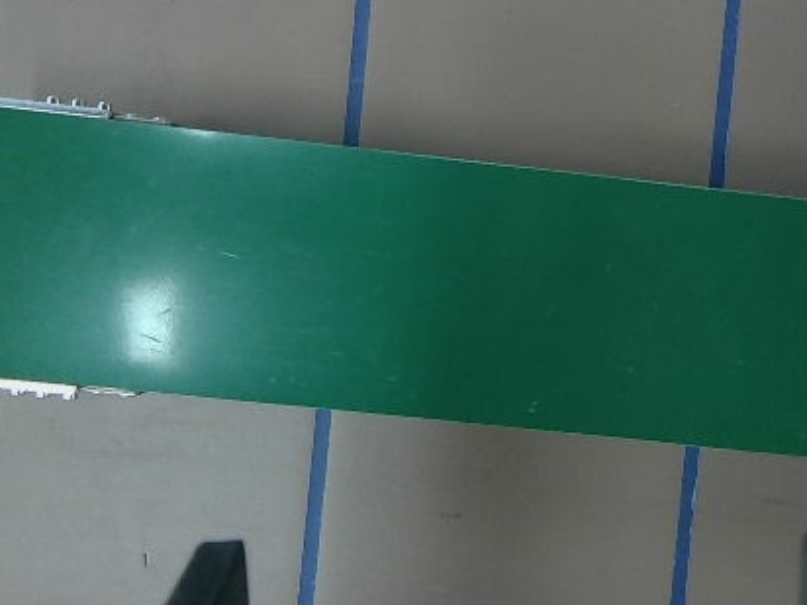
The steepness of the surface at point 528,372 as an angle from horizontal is 0°.
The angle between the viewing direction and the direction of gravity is 4°.
